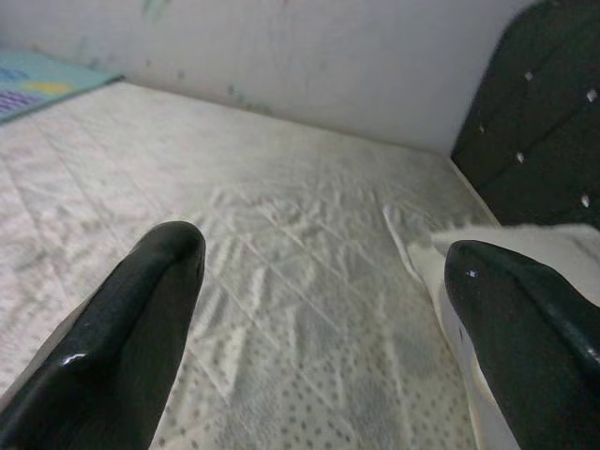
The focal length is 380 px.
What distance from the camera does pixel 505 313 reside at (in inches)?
3.01

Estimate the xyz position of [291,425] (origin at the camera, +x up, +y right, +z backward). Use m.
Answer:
(-0.217, -0.017, -0.413)

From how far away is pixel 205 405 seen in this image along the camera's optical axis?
410mm

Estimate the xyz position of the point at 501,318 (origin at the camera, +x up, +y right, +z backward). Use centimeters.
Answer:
(-1.9, 4.0, -7.8)

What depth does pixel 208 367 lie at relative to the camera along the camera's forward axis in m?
0.45

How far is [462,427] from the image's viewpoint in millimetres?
467

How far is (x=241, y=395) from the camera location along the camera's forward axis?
1.412 ft

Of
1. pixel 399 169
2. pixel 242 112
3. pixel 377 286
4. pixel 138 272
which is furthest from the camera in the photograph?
pixel 242 112

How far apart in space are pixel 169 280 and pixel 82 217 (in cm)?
66.9

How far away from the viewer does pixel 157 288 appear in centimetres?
7.0

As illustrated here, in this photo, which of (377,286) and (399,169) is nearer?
(377,286)

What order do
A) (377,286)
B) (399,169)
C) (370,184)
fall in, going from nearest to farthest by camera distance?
1. (377,286)
2. (370,184)
3. (399,169)

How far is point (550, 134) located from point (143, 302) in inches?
40.21

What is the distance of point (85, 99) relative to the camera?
110.3 cm

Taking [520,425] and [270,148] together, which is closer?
[520,425]

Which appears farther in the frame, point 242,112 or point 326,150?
point 242,112

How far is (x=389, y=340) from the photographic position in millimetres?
561

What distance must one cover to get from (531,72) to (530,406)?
45.42 inches

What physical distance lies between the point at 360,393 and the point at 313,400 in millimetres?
63

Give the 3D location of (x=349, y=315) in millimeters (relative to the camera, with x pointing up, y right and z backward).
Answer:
(-138, 66, -584)

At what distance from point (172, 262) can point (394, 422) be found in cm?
45.4

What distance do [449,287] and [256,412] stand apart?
379 mm

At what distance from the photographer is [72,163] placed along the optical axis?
0.78 meters
